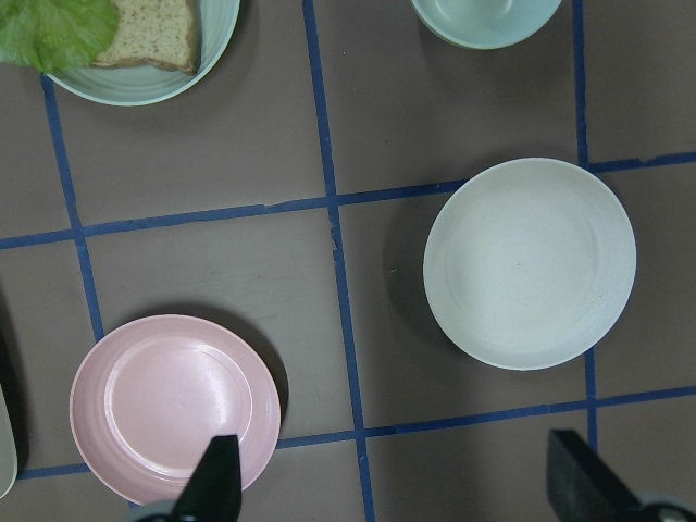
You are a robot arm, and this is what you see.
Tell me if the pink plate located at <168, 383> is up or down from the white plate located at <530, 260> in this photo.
Down
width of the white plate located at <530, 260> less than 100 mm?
No
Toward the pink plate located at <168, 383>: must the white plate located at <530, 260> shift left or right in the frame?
Left
